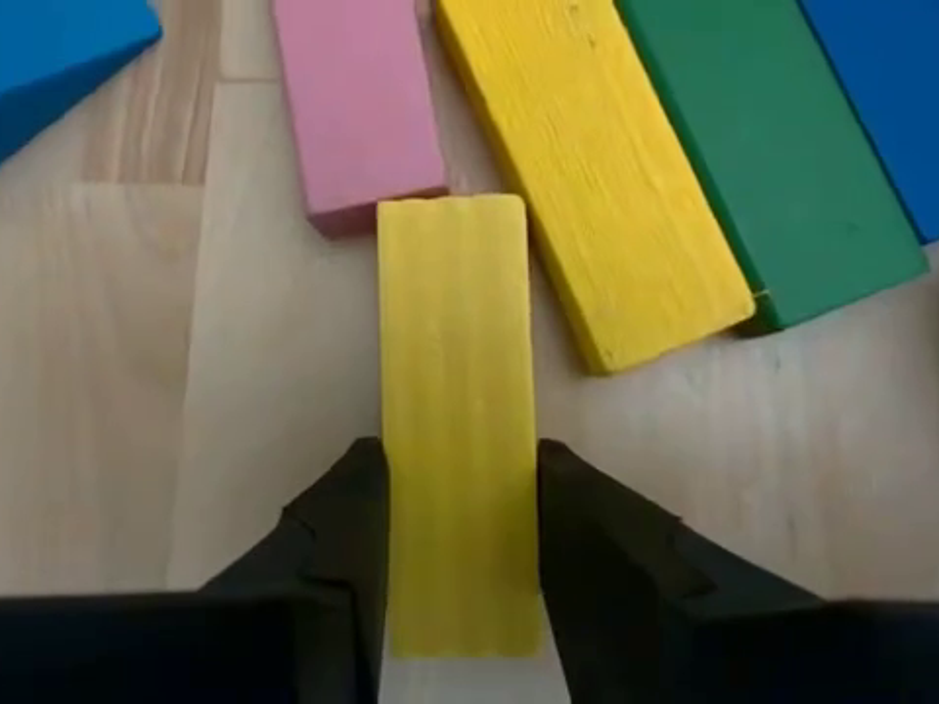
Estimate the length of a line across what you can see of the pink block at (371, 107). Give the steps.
Physical size ≈ 2.4 cm
Edges: (292, 121), (431, 98)
Size in the image = √((431 − 292)² + (121 − 98)²) = 141 px
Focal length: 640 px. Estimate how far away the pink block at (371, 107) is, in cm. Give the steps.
Distance = focal length × physical size / size in the image = 640 × 2.4 / 141 = 10.9 cm
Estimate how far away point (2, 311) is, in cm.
13.0
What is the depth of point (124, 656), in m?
0.035
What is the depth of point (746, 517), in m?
0.107
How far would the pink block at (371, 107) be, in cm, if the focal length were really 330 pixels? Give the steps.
Distance = focal length × physical size / size in the image = 330 × 2.4 / 141 = 5.6 cm
